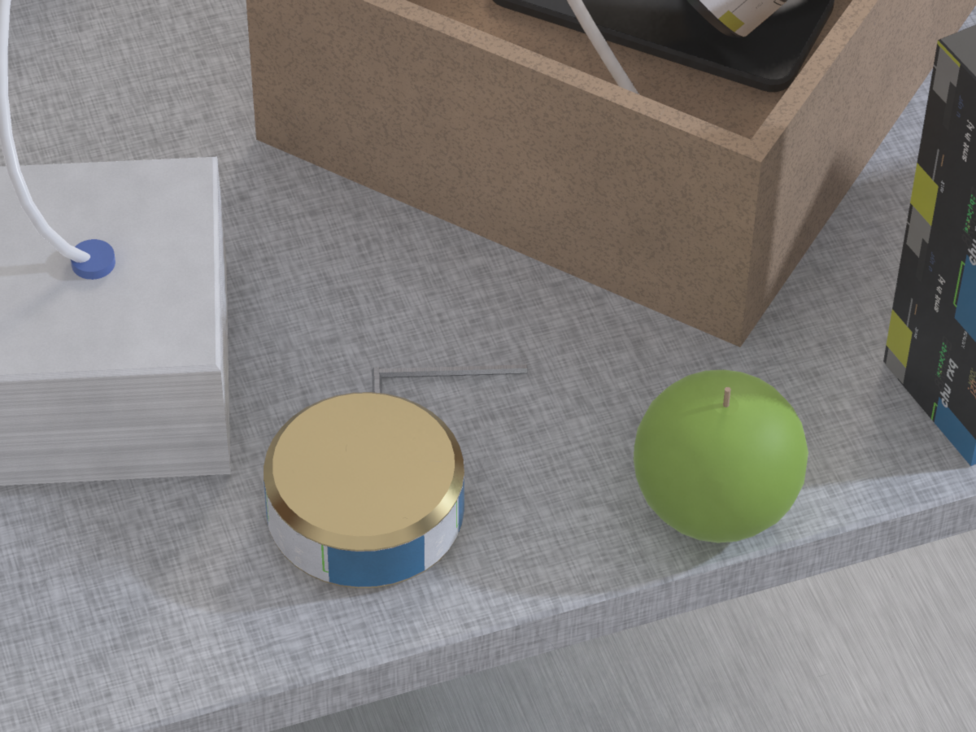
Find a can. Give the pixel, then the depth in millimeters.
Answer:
[364, 490], 1247 millimeters

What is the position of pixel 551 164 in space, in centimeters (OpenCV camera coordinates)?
(2.8, -9.0, 132.6)

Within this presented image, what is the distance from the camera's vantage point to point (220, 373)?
4.074ft

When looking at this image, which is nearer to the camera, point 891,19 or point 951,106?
point 951,106

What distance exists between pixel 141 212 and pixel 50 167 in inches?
1.98

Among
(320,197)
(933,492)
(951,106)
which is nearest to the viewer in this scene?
(951,106)

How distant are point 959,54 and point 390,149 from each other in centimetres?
30.6

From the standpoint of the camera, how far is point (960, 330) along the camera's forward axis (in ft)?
4.140

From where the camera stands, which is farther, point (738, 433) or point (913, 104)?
point (913, 104)

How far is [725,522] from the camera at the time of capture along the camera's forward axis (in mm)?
1237

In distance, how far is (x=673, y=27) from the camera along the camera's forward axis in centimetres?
146.4

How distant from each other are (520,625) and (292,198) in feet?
0.871

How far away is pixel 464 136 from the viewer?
4.410 ft

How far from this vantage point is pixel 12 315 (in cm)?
125.7

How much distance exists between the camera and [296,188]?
1.407 m

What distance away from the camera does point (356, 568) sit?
124.1cm

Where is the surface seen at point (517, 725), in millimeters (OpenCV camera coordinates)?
(22, 270, 2236)

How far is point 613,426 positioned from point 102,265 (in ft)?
0.771
